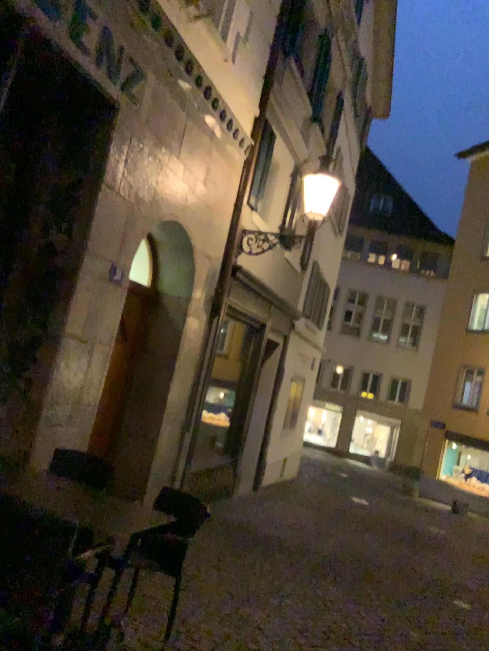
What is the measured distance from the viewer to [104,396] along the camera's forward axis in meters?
4.85

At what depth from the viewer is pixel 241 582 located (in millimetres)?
4492

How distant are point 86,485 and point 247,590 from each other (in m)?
1.61

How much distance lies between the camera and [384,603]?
14.7 ft

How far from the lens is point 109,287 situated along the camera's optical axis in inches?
183

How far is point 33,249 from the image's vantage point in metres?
4.28

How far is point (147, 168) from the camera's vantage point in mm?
4898

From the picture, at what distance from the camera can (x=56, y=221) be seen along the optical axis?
4285 mm

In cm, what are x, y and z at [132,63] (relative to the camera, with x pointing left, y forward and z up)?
(90, 442, 207)

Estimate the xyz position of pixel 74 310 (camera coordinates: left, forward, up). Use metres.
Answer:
(1.32, 4.24, 0.06)

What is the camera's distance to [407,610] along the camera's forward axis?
4.39 m

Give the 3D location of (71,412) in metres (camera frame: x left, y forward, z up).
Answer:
(1.41, 4.45, -0.77)

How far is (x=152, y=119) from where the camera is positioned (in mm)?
4824

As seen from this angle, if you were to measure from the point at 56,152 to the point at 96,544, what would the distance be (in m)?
3.05
